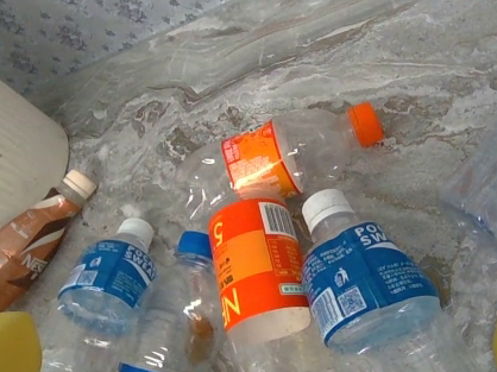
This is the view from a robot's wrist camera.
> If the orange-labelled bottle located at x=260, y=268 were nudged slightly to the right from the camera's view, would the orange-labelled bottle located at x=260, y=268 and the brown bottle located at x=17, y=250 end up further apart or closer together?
Further apart.
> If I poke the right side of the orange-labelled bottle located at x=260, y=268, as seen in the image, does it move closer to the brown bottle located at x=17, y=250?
Yes.
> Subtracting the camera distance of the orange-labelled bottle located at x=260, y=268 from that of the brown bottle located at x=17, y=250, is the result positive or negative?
Positive.
